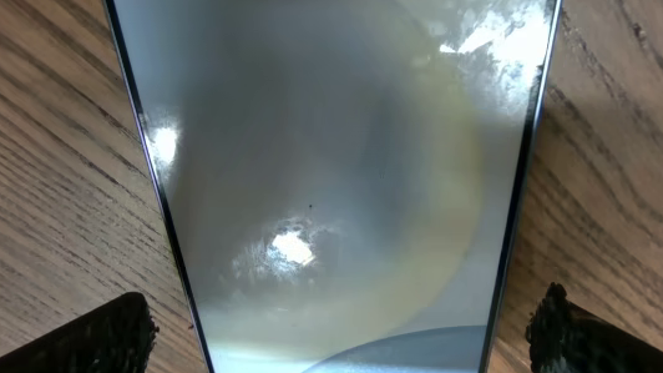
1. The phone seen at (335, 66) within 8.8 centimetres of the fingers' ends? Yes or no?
yes
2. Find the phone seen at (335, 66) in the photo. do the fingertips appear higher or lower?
lower
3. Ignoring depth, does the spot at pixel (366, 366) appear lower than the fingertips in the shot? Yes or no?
yes
